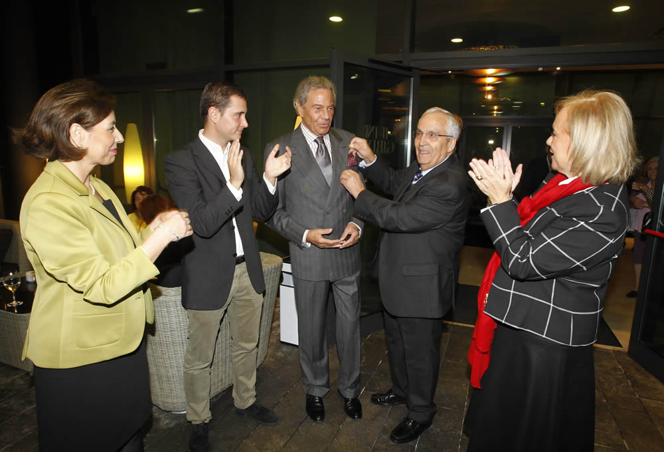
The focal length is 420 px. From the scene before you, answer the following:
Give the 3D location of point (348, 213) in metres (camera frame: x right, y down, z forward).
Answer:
(0.10, -0.08, 2.63)

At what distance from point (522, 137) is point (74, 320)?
377 inches

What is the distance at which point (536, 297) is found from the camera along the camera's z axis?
5.32 feet

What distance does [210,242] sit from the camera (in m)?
2.19

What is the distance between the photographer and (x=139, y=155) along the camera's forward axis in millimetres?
5695

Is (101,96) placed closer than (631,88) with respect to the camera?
Yes

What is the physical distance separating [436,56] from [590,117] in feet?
8.36

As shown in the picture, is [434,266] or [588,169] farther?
[434,266]

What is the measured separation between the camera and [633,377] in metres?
3.27

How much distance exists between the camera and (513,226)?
1.58 m

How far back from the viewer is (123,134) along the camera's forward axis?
227 inches

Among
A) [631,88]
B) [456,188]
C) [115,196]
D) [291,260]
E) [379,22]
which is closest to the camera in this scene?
[115,196]

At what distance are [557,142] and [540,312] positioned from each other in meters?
0.66

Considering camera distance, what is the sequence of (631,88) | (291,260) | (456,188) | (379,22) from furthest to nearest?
(631,88)
(379,22)
(291,260)
(456,188)

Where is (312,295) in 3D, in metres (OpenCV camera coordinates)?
(-0.12, 0.43, 2.57)

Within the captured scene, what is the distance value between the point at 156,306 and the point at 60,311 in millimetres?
1081

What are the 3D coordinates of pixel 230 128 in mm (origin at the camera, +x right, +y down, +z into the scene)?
(-540, -518, 2219)

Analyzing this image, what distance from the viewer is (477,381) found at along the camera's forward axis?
198cm

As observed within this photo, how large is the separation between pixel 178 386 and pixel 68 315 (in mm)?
1409

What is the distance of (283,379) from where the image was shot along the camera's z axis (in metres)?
3.11

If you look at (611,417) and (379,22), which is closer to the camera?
(611,417)

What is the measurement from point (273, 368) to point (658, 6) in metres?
4.32

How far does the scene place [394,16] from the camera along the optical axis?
4008 millimetres
